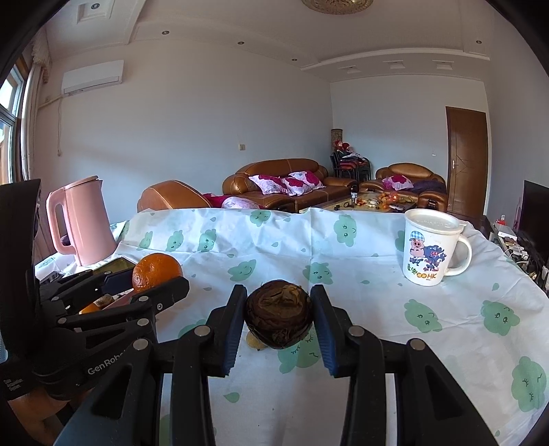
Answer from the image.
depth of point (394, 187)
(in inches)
About 114.1in
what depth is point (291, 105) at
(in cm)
About 330.4cm
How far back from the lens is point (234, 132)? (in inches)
About 107.2in
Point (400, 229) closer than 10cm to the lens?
No
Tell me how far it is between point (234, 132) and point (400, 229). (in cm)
About 291.3cm
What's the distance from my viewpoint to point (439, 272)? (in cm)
About 23.6cm
